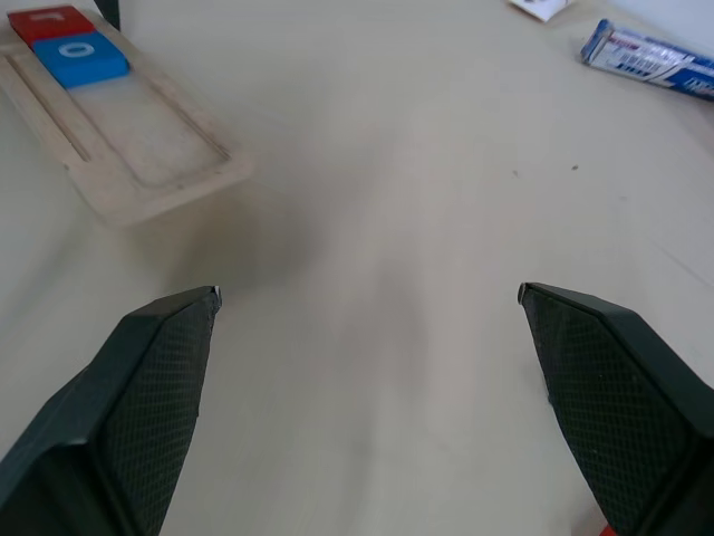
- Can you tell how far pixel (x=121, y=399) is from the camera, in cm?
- 5.9 centimetres
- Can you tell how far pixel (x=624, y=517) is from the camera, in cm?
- 6.6 centimetres
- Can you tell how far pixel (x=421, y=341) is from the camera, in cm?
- 16.8 centimetres
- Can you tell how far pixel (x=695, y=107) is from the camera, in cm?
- 39.1 centimetres
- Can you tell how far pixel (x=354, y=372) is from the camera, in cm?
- 15.4 centimetres
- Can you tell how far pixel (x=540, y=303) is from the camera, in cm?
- 9.6 centimetres
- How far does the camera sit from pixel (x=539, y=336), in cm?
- 9.6 centimetres
